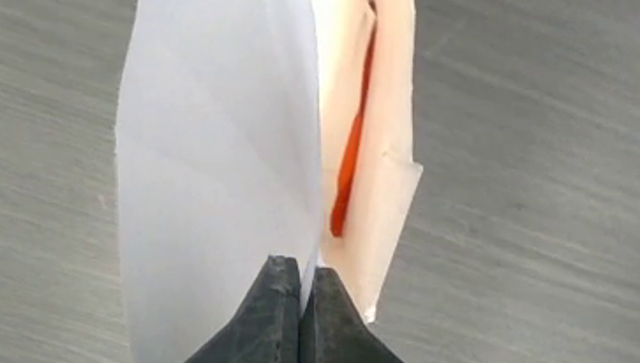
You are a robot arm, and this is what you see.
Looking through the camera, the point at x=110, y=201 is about 415 mm away.
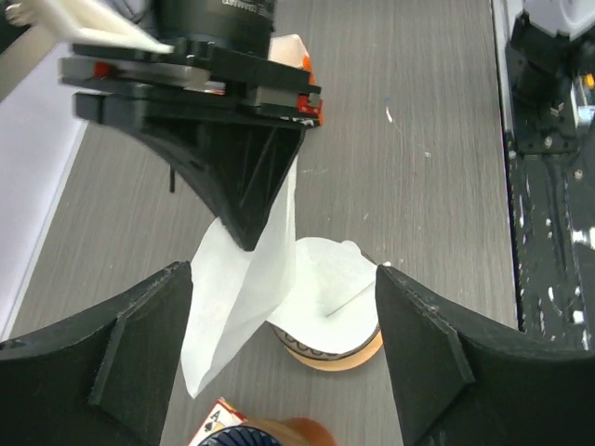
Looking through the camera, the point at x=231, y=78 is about 153 mm away.
